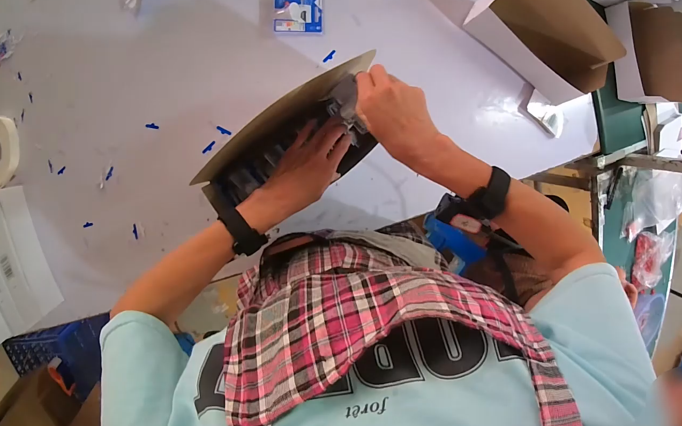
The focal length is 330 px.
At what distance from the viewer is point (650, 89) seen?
0.552 meters

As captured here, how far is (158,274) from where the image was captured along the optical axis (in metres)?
0.326

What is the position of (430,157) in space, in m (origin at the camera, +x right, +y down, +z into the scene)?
(0.094, -0.059, 0.338)

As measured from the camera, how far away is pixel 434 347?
0.198 meters

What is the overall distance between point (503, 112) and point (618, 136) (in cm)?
45.3

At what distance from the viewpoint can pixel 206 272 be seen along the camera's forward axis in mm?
346

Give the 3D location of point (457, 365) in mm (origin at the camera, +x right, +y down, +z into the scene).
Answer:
(71, 98, 184)

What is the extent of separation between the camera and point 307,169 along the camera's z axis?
41.8 centimetres

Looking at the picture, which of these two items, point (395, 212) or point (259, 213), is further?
point (395, 212)

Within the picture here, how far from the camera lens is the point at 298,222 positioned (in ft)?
1.964

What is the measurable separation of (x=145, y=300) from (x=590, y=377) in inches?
16.29

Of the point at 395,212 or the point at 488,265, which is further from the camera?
the point at 488,265

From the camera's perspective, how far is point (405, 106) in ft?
1.103

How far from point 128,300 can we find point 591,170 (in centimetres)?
103.8

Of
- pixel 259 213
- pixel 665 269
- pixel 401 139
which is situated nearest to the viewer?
pixel 401 139

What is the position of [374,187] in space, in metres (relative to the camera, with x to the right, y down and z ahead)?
(0.063, -0.048, 0.615)

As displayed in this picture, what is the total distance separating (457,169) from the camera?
0.333 m

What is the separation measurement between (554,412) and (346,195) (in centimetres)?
51.2

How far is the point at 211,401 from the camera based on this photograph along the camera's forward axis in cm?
18.0

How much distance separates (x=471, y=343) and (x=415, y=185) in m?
0.450

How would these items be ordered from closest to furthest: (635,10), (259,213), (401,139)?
(401,139)
(259,213)
(635,10)

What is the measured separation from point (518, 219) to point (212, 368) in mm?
318

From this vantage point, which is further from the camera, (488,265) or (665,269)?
(665,269)
